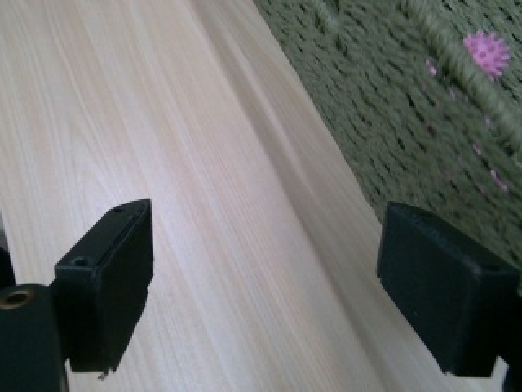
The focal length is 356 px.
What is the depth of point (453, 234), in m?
0.08
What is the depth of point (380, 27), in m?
0.13
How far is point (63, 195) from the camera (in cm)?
24.9
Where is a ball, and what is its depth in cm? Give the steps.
Pixel: (487, 49)
Opposite edges: (472, 34), (504, 67)
Apparent span = √((504 − 472)² + (67 − 34)²) = 46 px
Actual span ≈ 2.5 cm
Distance from the camera = focal length × actual span ÷ apparent span = 356 × 2.5 ÷ 46 = 19.3 cm
